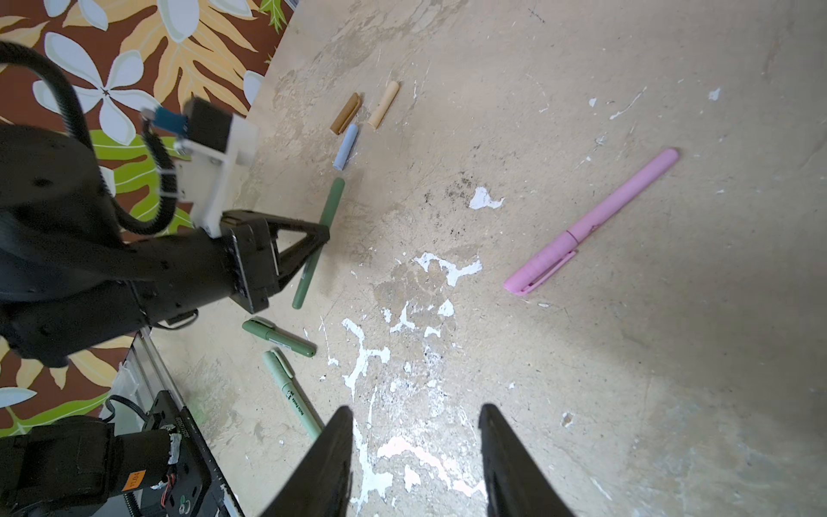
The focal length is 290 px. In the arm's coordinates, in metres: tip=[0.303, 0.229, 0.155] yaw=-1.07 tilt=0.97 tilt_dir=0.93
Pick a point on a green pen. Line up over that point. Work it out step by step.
Green pen: pixel (282, 374)
Going straight down, the gripper lands at: (513, 399)
Error right in the picture: about -0.248 m
Error up in the picture: about 0.020 m
Picture right, in the arm's axes = (cos(yaw), sin(yaw)) = (cos(-1.07), sin(-1.07)) = (0.480, -0.877)
Picture up, in the arm's axes = (-sin(yaw), cos(yaw)) = (0.877, 0.480)
Move = error right * picture right + error up * picture up = -0.248 * (0.480, -0.877) + 0.020 * (0.877, 0.480) = (-0.101, 0.227) m
New position = tip + move = (0.303, 0.229) + (-0.101, 0.227) = (0.202, 0.456) m
Length of the move = sqrt((-0.101)^2 + 0.227^2) = 0.248 m
Lined up before moving (within 0.02 m)? 0.248 >= 0.02, so no
